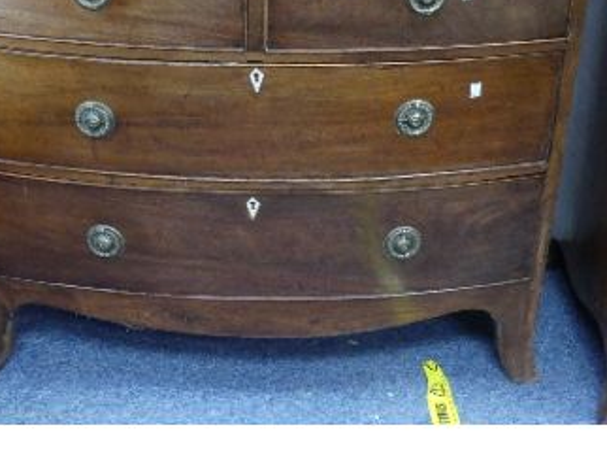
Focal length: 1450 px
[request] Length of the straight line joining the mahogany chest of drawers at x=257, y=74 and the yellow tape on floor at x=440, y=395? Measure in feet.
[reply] Somewhere around 2.2 feet.
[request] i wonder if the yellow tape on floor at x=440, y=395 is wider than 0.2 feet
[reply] no
